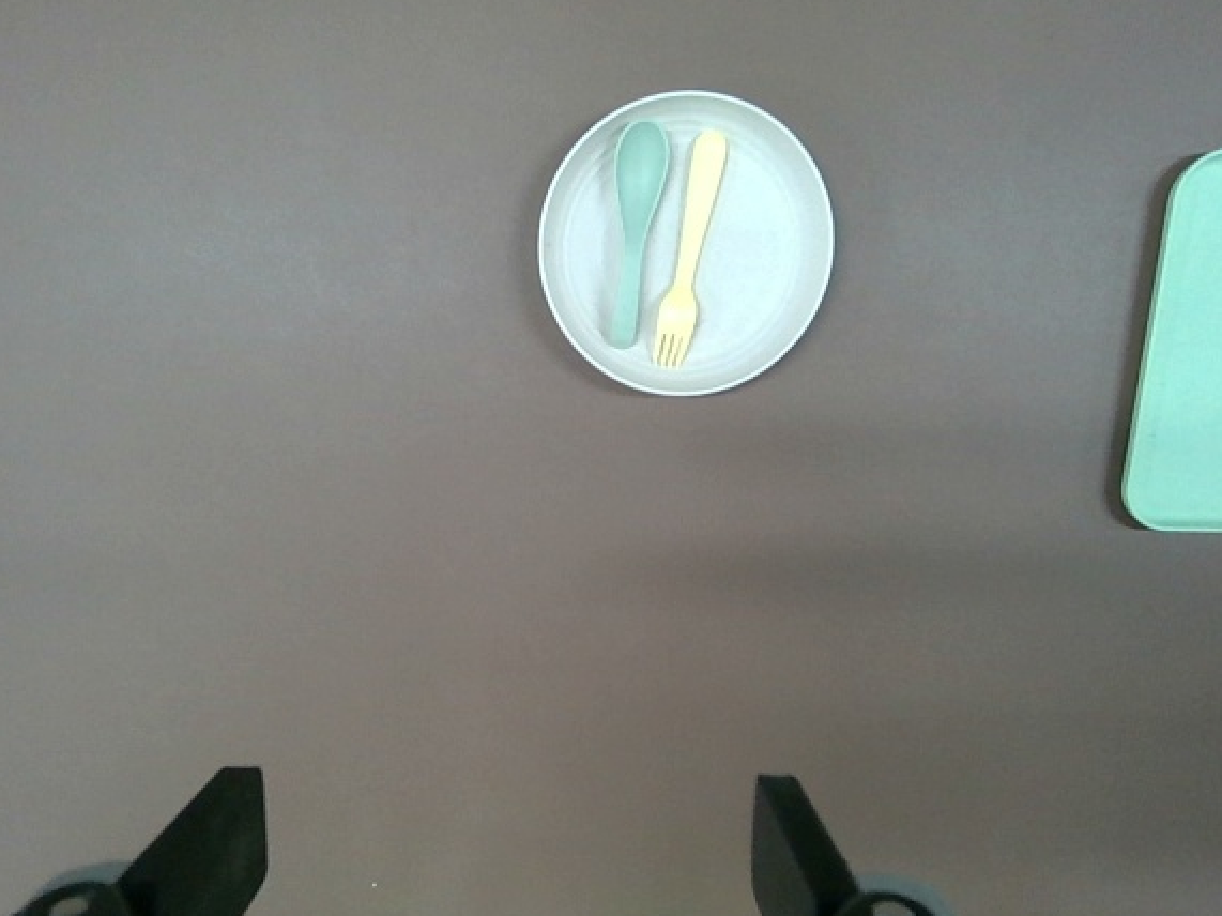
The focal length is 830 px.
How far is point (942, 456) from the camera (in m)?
0.61
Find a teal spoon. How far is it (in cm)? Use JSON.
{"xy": [645, 146], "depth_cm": 55.1}
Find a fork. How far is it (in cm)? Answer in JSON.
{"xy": [677, 315], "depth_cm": 58.0}
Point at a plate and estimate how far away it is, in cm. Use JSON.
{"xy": [767, 251], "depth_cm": 57.9}
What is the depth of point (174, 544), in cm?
62.6
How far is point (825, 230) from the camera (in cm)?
56.4
